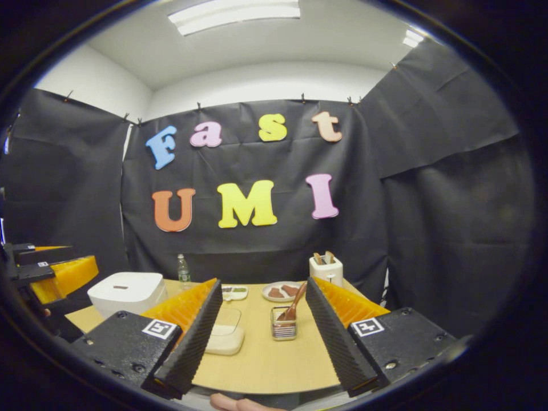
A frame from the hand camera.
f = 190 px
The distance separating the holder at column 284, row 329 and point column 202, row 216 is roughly 874 millimeters.
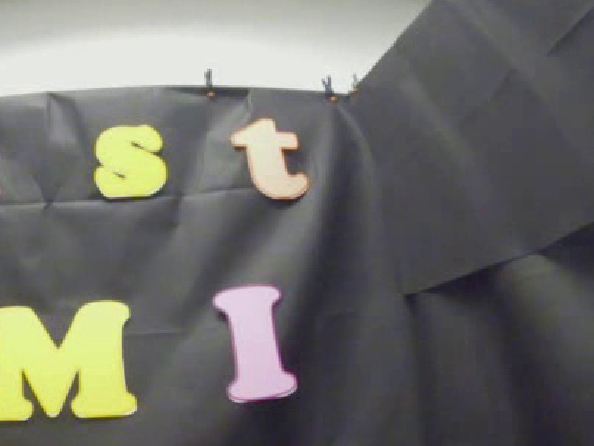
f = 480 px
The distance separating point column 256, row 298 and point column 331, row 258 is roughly 263 millimeters.
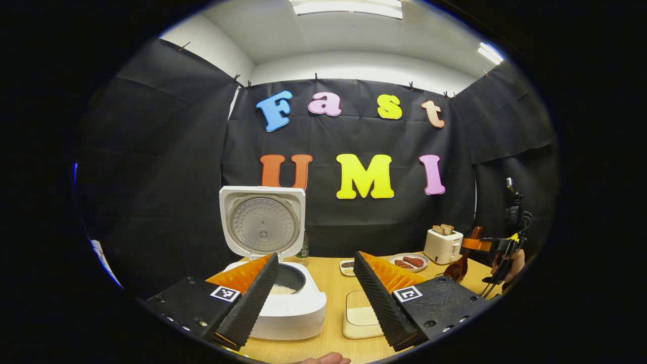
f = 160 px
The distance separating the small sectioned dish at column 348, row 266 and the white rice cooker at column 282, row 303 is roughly 491 millimeters.
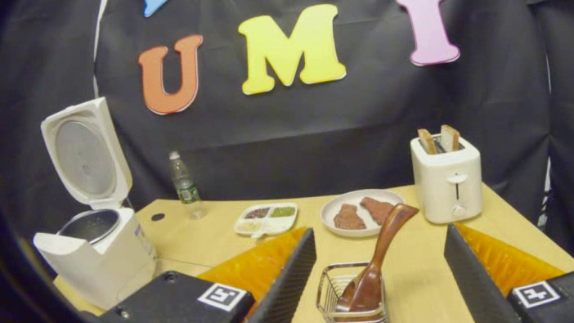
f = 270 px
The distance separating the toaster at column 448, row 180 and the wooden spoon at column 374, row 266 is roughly 249 millimeters.
